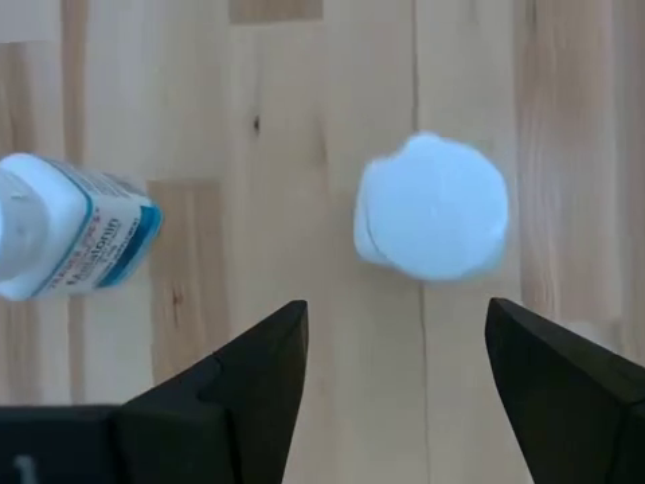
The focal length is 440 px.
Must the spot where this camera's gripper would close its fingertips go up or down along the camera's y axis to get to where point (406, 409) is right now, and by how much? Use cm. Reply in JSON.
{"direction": "down", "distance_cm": 5.8}

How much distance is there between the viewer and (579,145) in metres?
0.19

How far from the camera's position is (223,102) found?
21.8 cm

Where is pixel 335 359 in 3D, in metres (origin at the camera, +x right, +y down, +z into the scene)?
(0.006, 0.055, 0.206)

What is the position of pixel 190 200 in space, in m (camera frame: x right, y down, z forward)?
(-0.064, -0.020, 0.220)

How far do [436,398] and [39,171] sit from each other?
18.4 cm

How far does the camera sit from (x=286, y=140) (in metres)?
0.21

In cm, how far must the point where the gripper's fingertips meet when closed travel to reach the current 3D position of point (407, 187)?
3.7

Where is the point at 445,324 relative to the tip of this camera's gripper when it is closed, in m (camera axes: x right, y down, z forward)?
(0.037, 0.019, 0.089)

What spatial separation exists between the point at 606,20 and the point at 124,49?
23.1cm

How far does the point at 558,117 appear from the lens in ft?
0.62

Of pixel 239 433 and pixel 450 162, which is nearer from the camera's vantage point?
pixel 239 433

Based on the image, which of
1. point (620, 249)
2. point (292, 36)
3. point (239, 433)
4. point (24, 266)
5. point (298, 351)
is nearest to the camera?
point (239, 433)

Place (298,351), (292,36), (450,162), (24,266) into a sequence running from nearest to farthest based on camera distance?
(298,351), (450,162), (24,266), (292,36)

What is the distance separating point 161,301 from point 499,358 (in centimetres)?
17.3

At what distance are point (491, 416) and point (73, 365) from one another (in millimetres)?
206

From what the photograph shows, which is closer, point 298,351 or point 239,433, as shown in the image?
point 239,433

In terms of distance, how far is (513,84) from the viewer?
0.633ft

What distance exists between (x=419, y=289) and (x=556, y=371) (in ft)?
0.42

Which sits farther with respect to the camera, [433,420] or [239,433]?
[433,420]

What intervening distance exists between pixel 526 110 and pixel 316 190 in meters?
0.10

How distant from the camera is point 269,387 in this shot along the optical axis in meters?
0.07

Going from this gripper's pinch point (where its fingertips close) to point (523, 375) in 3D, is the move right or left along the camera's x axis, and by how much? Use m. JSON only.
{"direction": "right", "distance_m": 0.020}

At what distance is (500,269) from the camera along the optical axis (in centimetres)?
19.3

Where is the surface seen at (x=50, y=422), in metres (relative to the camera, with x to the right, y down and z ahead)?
(-0.022, 0.014, 0.036)

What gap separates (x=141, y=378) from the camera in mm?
223

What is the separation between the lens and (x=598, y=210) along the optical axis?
0.18 meters
